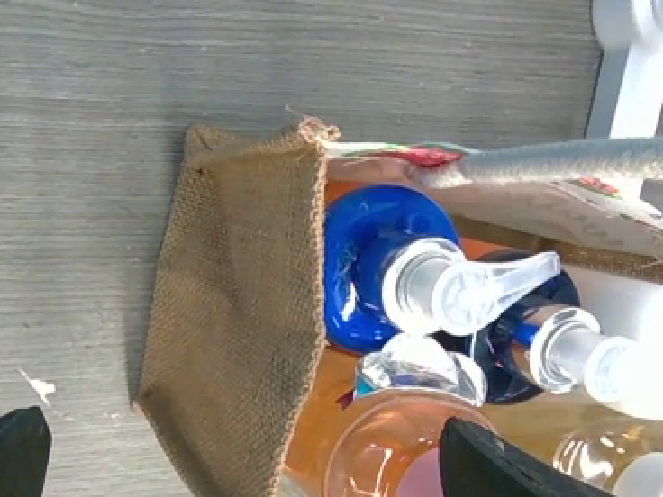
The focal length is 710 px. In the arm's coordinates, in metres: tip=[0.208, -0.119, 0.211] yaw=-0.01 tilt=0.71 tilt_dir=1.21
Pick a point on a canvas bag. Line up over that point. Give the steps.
Canvas bag: at (235, 348)
Going straight down, the gripper lands at: (126, 291)
Gap right in the picture ≈ 0.028 m
Gap up in the picture ≈ -0.008 m
Picture right, in the arm's axes = (cos(yaw), sin(yaw)) = (cos(-0.01), sin(-0.01)) = (1.000, -0.010)
Picture up, in the arm's axes = (-sin(yaw), cos(yaw)) = (0.010, 1.000)
Move = gap right × picture right + gap up × picture up = 0.028 × (1.000, -0.010) + (-0.008) × (0.010, 1.000) = (0.028, -0.008) m
Goal = tip + move = (0.208, -0.119) + (0.028, -0.008) = (0.236, -0.127) m
Length of the move = √(0.028² + (-0.008)²) = 0.029 m
Lined up before the move (within 0.02 m)? 0.029 ≥ 0.02, so no
